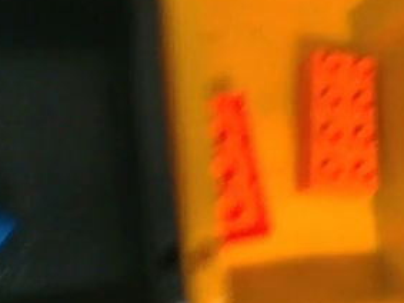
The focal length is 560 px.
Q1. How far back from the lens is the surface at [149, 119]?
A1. Maybe 7 inches.

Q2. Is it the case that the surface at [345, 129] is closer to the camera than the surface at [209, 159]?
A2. No.

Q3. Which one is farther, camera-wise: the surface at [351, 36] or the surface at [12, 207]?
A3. The surface at [351, 36] is further away.

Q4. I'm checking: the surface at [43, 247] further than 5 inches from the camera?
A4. Yes.

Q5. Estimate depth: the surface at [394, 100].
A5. 9 inches or so.

